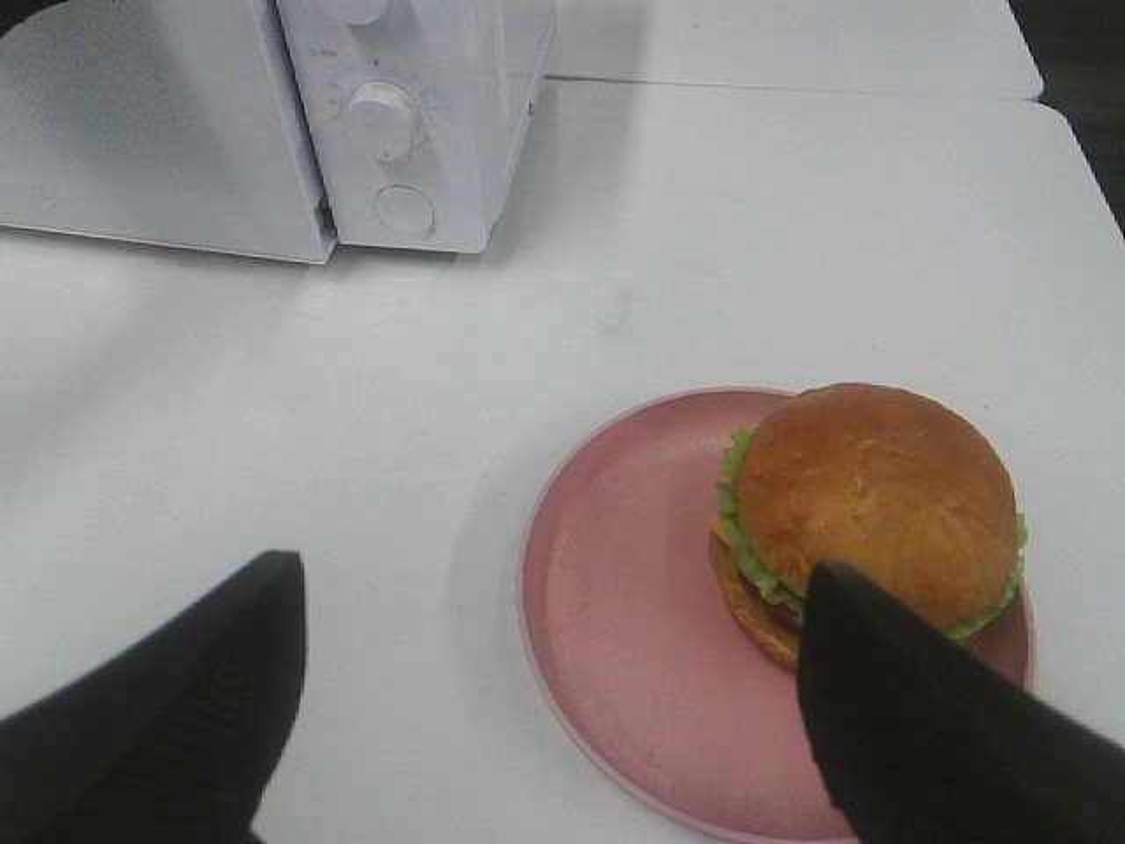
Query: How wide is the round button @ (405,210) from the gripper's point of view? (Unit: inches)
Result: 1.4 inches.
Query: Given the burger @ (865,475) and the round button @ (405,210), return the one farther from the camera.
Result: The round button.
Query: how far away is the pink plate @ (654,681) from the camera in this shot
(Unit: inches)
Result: 14.3 inches.
